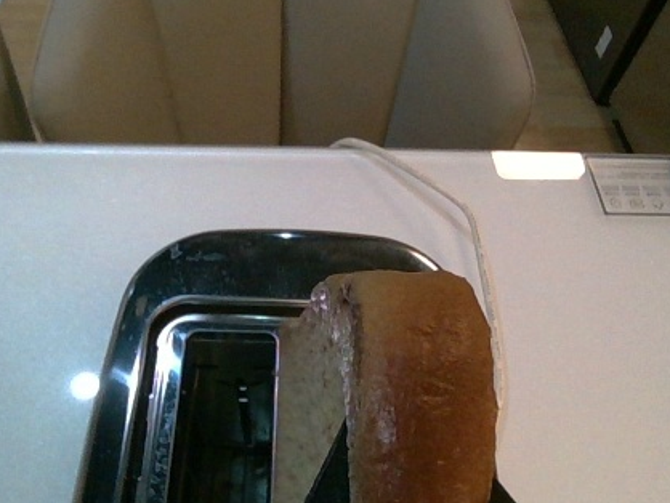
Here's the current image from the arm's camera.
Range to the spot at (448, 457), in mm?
The depth is 70 millimetres.
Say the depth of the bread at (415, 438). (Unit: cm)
7 centimetres from the camera.
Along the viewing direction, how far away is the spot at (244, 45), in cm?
The spot at (244, 45) sits about 70 centimetres away.
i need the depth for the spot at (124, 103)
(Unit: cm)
The spot at (124, 103) sits about 64 centimetres away.
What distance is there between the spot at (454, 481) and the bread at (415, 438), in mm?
My estimate is 6 millimetres.
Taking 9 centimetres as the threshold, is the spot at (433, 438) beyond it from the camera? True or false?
False.
